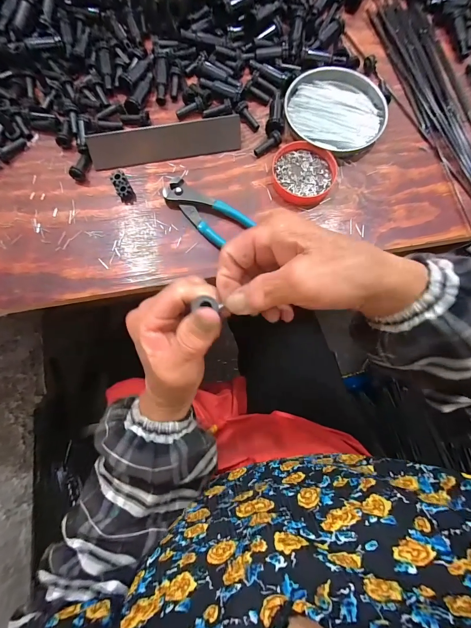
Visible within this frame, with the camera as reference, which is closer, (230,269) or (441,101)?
(230,269)

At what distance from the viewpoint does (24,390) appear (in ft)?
3.170

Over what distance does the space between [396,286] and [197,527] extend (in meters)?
0.235

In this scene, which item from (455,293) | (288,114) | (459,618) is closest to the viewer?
(459,618)

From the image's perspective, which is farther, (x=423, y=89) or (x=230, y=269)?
(x=423, y=89)

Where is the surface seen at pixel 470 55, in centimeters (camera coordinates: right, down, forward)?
(34.9, -38.2, 43.7)

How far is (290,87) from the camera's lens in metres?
0.396

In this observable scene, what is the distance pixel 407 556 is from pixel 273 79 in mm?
519

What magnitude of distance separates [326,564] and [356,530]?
0.038 metres

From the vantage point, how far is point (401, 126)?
0.408m

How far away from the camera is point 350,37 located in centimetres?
44.5

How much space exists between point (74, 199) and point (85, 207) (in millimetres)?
18

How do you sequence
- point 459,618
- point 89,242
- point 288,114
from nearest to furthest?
point 459,618 → point 89,242 → point 288,114

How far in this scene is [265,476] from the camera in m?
0.289

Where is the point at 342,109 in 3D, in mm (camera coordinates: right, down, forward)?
(146, -279, 404)

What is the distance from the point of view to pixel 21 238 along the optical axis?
1.171 ft

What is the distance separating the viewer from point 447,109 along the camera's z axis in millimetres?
408

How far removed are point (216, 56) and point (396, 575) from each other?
57.0cm

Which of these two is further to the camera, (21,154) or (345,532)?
(21,154)

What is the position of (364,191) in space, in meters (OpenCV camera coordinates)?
(0.168, -0.160, 0.384)

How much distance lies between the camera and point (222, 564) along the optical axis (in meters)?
0.195

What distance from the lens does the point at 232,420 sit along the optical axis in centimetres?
46.3

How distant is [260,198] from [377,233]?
0.506 feet
